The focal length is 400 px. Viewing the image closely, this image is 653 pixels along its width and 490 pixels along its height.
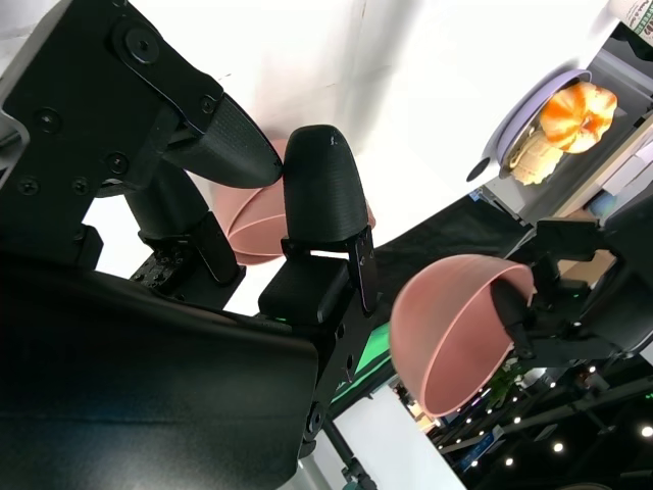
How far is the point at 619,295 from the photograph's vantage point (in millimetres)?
250

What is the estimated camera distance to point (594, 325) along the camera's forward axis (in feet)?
0.855

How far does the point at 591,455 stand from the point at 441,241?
4.774 meters

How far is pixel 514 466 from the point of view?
4791 millimetres

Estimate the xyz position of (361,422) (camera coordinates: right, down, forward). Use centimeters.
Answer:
(17.2, 93.0, 213.5)

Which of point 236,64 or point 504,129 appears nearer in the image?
point 236,64

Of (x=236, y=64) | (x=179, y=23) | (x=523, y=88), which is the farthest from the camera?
(x=523, y=88)

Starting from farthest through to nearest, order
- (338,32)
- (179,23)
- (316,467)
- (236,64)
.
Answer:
(316,467) → (338,32) → (236,64) → (179,23)

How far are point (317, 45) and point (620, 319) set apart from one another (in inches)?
10.79

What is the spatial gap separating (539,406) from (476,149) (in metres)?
5.315

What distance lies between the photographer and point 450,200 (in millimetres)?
786

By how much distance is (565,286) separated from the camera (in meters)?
0.310

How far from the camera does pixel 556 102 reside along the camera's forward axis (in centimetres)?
60.0

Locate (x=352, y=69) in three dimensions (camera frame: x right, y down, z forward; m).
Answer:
(0.019, -0.147, 0.333)

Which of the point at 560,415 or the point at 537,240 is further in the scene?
the point at 560,415

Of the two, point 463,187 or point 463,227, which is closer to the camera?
point 463,187

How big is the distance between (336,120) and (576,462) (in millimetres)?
5488

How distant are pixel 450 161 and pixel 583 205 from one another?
1.728 metres

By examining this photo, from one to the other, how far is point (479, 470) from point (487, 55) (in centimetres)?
556.4

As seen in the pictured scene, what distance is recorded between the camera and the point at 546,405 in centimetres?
490.9

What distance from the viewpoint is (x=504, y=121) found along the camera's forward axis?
64.3cm

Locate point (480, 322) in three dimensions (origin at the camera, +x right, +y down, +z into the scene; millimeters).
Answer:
(129, 64, 343)

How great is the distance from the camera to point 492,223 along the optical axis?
1071mm
